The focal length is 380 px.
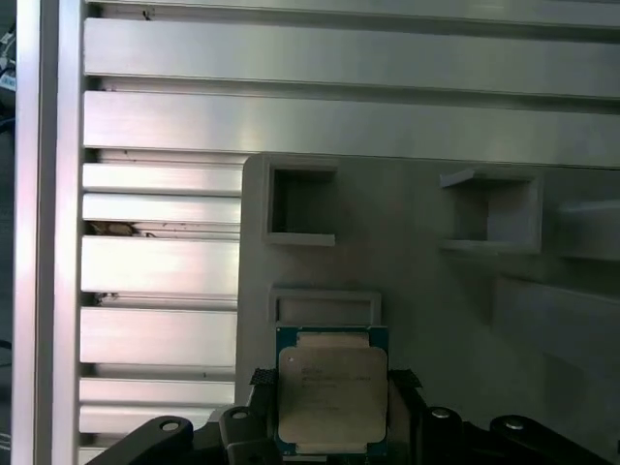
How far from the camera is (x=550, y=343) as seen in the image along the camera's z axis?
0.166 m

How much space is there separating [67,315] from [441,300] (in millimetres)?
206

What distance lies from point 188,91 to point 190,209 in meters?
0.065

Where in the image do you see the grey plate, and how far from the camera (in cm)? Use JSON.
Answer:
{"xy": [436, 290], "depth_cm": 20.9}

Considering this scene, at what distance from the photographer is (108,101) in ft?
0.680

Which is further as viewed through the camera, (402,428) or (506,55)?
(506,55)

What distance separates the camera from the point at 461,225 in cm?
20.8

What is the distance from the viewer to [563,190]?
0.210 metres

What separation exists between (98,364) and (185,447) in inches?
5.82

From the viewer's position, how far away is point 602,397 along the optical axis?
215 mm

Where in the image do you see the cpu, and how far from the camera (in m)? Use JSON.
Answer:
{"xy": [332, 383], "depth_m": 0.143}

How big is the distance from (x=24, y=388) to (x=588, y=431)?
12.43 inches

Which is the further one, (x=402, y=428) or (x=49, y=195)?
(x=49, y=195)

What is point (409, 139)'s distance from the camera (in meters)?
0.212

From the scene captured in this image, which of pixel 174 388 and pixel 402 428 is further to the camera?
pixel 174 388

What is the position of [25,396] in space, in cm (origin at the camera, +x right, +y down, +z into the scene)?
(-15.6, 8.8, 20.8)

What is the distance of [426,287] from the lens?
209 millimetres

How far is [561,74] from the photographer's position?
214mm

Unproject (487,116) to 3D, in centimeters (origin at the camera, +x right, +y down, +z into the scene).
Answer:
(10.0, -6.8, 21.3)
